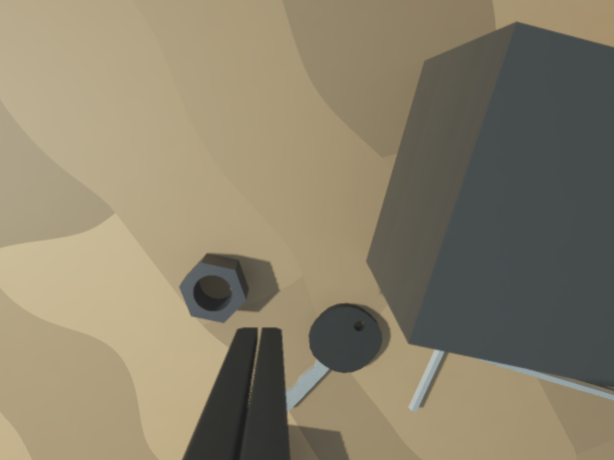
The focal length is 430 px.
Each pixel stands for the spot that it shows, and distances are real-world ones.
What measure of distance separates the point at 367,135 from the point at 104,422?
0.144 m

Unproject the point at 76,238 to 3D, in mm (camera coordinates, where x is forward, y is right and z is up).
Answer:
(142, -78, -3)

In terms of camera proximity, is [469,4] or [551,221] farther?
[469,4]

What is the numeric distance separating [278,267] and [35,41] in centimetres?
10.2

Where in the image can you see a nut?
(207, 302)

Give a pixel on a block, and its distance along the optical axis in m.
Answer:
[546,202], 0.087 m

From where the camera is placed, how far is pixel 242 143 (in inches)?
5.36

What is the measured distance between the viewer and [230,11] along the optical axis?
0.414 ft

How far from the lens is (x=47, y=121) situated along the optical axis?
0.434ft

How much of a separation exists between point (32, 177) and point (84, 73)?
0.038 metres

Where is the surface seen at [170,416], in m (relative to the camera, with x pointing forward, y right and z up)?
(0.161, -0.052, -0.071)

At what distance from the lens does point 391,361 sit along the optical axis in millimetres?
158

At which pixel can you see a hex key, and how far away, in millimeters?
(551, 378), 158 millimeters

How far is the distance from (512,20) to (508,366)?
0.379 feet

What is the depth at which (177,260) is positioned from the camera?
0.145 m

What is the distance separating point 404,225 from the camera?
11.5 centimetres

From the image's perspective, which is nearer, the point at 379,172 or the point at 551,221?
the point at 551,221

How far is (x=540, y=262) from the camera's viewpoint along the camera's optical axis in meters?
0.090

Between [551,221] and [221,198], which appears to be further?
[221,198]

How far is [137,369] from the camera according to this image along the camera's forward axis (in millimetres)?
156
